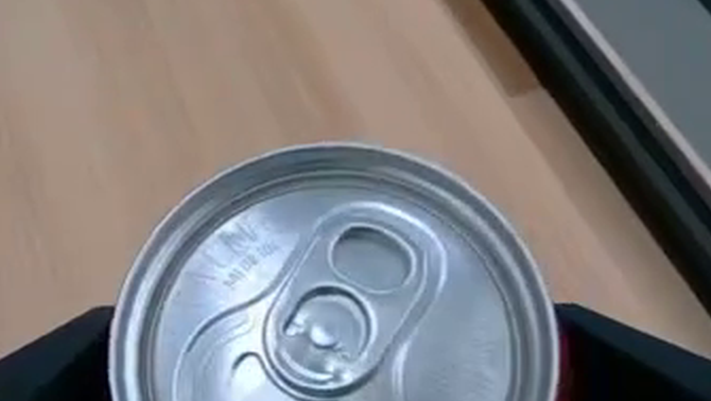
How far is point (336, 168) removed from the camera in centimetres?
9.5

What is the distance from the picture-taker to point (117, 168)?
0.23 m

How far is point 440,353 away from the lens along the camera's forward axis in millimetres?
82

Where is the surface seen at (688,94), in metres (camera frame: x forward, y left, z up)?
(1.437, -0.654, 0.209)

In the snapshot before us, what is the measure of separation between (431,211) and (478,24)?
0.855 ft

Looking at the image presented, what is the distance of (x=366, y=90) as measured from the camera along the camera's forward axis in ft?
0.84

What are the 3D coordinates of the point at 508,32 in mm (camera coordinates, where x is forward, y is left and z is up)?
(330, -70, 78)

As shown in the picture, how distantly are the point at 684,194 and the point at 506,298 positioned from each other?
220 mm

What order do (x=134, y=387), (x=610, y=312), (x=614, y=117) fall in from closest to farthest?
(x=134, y=387)
(x=610, y=312)
(x=614, y=117)

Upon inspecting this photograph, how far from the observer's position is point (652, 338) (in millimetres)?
94

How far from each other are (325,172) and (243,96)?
164 mm

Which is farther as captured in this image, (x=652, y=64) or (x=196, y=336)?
(x=652, y=64)

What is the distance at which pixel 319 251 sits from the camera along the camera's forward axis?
0.09 metres

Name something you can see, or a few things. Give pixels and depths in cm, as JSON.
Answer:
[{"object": "silver lid", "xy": [332, 363], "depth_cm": 8.0}]

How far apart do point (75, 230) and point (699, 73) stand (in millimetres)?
1494

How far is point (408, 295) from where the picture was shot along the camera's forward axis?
8.6cm

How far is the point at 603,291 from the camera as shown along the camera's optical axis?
0.22 m

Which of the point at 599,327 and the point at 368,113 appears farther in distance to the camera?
the point at 368,113
